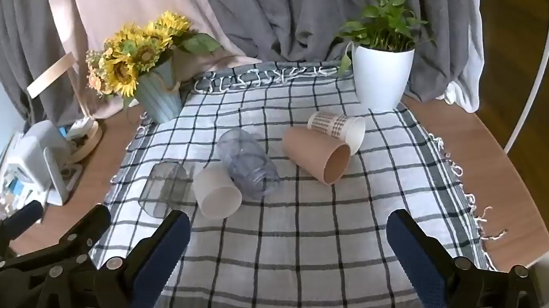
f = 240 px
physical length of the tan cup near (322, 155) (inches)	5
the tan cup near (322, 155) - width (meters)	0.07
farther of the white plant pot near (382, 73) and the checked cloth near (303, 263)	white plant pot
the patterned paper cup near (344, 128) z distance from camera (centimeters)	41
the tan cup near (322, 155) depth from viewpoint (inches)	14
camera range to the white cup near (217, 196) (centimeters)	35
